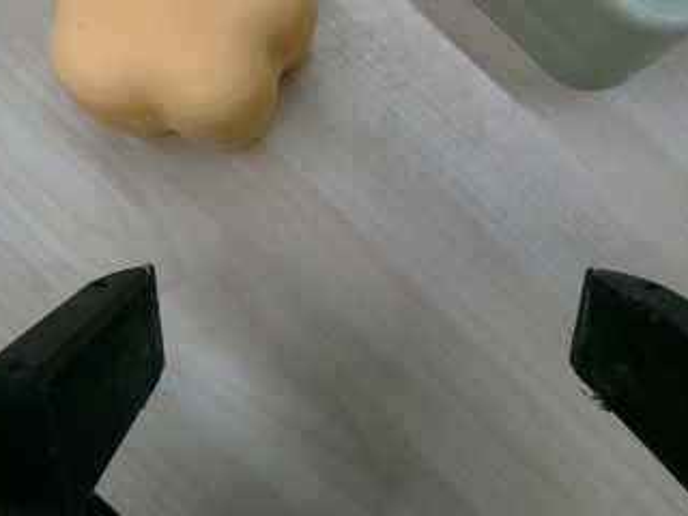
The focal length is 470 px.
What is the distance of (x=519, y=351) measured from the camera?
141 mm

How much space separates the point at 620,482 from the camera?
144 millimetres

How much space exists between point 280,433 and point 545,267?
9.2 centimetres

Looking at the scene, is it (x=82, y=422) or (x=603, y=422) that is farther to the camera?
(x=603, y=422)

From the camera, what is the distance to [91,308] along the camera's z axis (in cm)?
7.3

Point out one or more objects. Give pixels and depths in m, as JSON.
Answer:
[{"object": "soap", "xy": [183, 65], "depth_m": 0.100}]

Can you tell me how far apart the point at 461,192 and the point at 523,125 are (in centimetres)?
2.7

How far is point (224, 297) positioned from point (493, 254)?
80 millimetres

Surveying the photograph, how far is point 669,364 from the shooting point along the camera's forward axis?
0.235 ft

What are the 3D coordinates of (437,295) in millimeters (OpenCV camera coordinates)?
(27, 11, 139)

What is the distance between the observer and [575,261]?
0.142m

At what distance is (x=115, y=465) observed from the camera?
0.440ft

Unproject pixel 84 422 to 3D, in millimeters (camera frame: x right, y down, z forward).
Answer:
(-36, 23, 64)

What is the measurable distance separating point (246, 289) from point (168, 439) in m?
0.050

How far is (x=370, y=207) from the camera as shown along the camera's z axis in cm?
13.8

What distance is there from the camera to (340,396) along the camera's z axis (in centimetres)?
13.8

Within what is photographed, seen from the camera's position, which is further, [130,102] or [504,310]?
[504,310]
